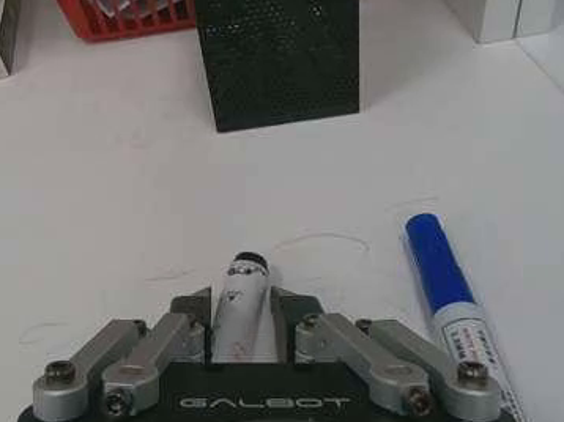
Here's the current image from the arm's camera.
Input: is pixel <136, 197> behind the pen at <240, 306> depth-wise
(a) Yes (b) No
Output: (a) Yes
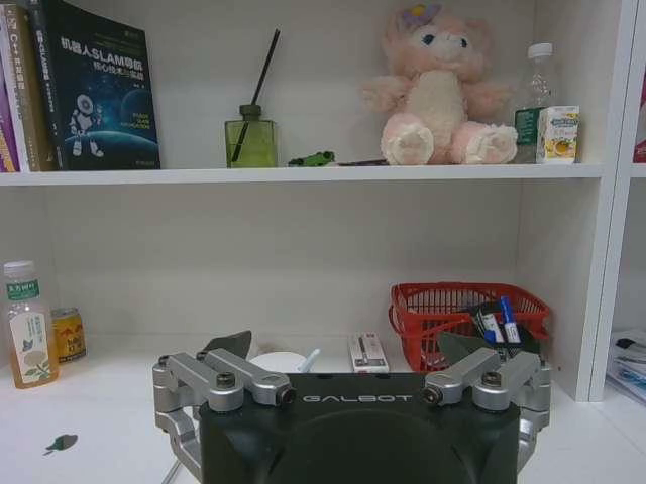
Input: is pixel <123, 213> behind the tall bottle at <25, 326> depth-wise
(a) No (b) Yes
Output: (b) Yes
